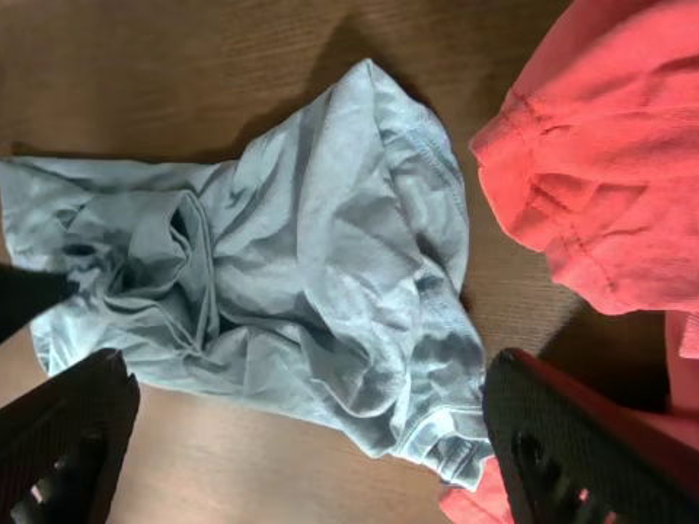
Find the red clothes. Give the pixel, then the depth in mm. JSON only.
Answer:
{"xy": [634, 146], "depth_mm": 140}

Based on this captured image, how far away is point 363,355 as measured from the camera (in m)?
0.251

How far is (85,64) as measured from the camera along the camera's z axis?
32.0 cm

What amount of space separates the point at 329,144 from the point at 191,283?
0.157 m

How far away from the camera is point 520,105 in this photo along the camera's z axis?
134mm

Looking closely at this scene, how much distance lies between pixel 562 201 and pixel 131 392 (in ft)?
0.465

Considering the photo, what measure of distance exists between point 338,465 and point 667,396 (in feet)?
0.714

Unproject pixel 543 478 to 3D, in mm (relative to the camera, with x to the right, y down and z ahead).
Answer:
(34, 38, 85)

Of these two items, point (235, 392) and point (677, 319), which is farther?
point (235, 392)

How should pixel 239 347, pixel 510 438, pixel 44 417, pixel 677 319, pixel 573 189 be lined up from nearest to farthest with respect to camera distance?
1. pixel 44 417
2. pixel 510 438
3. pixel 573 189
4. pixel 677 319
5. pixel 239 347

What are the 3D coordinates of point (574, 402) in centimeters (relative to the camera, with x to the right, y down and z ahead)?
(3.4, 2.1, 7.4)

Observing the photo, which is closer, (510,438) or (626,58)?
(510,438)

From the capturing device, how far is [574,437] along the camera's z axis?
0.237 feet

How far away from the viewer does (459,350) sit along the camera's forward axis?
25.8 centimetres

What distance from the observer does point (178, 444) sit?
0.426m

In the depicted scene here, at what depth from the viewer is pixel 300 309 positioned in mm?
269

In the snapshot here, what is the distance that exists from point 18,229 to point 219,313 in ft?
0.810

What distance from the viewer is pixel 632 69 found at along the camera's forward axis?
128 millimetres
